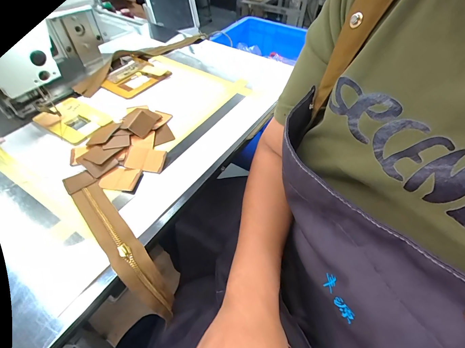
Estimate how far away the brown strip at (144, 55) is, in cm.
51.5
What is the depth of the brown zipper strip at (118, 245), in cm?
33.0
